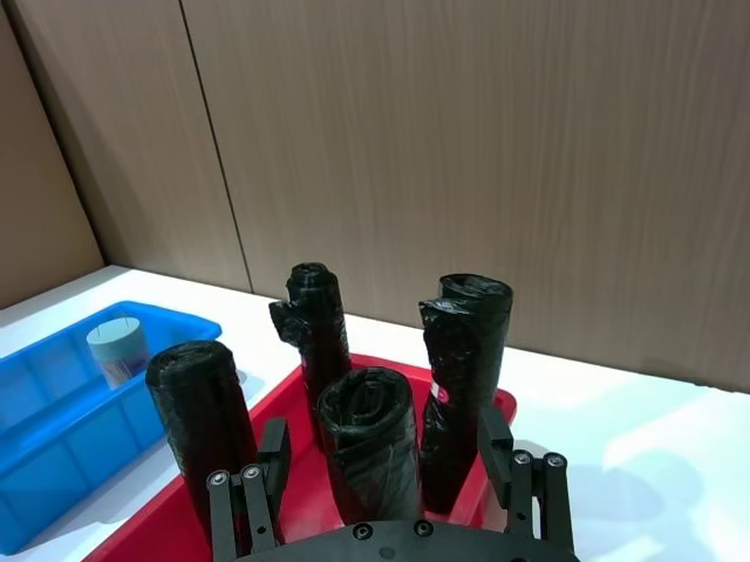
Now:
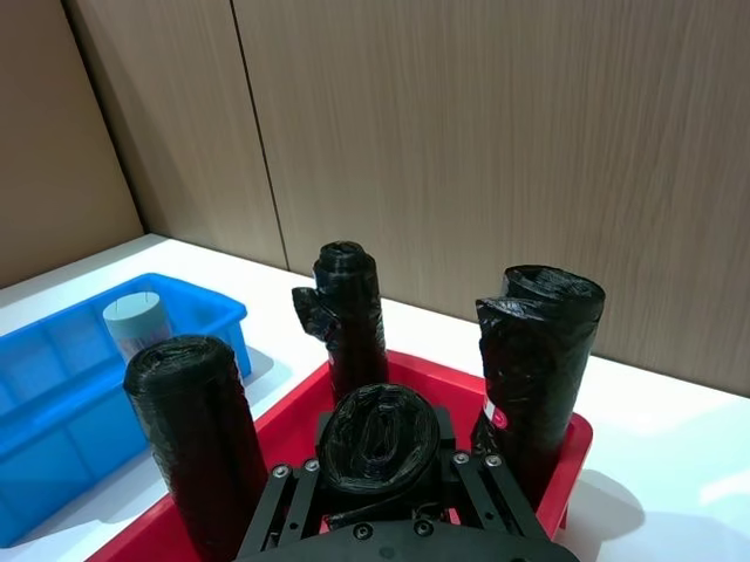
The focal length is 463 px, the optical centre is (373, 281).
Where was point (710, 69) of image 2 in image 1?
[587, 118]
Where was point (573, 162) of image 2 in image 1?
[494, 189]
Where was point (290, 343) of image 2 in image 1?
[260, 357]
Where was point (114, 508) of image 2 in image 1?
[112, 511]
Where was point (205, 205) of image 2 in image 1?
[169, 235]
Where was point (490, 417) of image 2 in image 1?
[436, 395]
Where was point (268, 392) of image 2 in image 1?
hidden
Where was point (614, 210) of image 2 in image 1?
[529, 227]
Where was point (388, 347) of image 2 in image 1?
[350, 350]
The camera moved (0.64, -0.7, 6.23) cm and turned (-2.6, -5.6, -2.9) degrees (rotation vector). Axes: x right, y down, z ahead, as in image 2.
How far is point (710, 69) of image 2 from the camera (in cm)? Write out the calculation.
Match in image 1: (587, 118)
Lens distortion: small
With the camera's turn undone = (587, 118) rotated by (2.6, 5.6, 2.9) degrees = (658, 98)
Disparity in x = 658 - 710 = -52 px
Pixels from centre = 658 - 373 = 285 px
Depth = (focal length * move right - pixels from centre * move ahead) / disparity = (463 * 0.64 - 285 * 6.23) / (-52) = (296.32 - 1775.55) / (-52) = -1479.23 / (-52) = 28.4 cm
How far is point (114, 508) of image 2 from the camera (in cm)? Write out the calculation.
Match in image 1: (112, 511)
Lens distortion: small
With the camera's turn undone = (112, 511) rotated by (2.6, 5.6, 2.9) degrees = (163, 464)
Disparity in x = 163 - 114 = 49 px
Pixels from centre = 163 - 373 = -210 px
Depth = (focal length * move right - pixels from centre * move ahead) / disparity = (463 * 0.64 - (-210) * 6.23) / 49 = (296.32 - (-1308.3)) / 49 = 1604.62 / 49 = 32.7 cm
